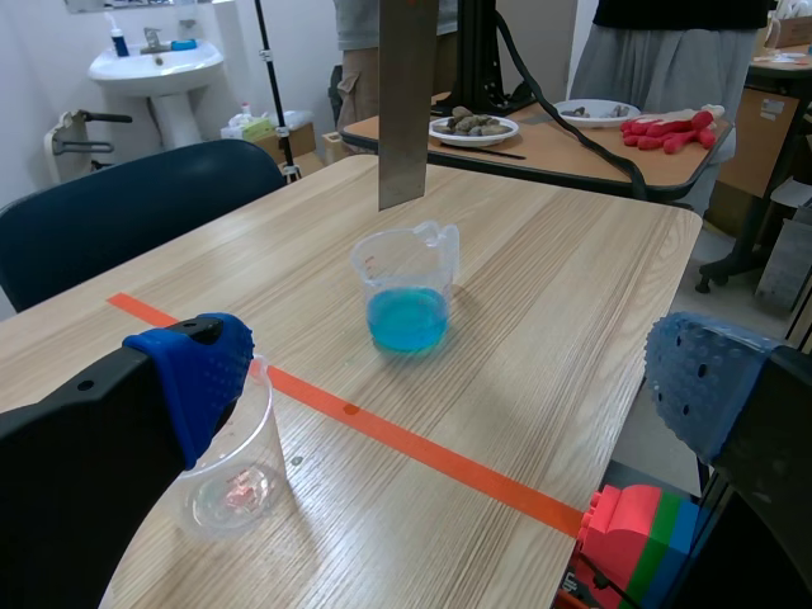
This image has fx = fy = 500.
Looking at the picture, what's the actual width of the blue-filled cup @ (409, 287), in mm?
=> Measured across, the blue-filled cup @ (409, 287) comes to 77 mm.
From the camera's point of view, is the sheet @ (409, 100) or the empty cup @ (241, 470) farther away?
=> Between the sheet @ (409, 100) and the empty cup @ (241, 470), the one that lies farther from the camera is the sheet.
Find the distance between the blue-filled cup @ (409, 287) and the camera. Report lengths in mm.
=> The distance between the lens and the blue-filled cup @ (409, 287) is 417 mm.
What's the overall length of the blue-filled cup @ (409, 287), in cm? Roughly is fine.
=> The true length of the blue-filled cup @ (409, 287), not its pixel size, is 12 cm.
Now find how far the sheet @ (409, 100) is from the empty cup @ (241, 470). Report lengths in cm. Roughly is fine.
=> A string stretched from the empty cup @ (241, 470) to the sheet @ (409, 100) would measure 25 cm.
